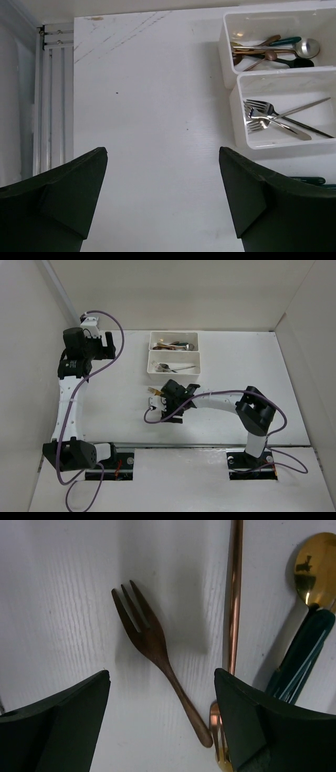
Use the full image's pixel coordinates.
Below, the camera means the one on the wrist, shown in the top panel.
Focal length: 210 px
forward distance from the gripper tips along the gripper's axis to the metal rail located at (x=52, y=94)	287 mm
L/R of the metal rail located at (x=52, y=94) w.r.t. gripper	left
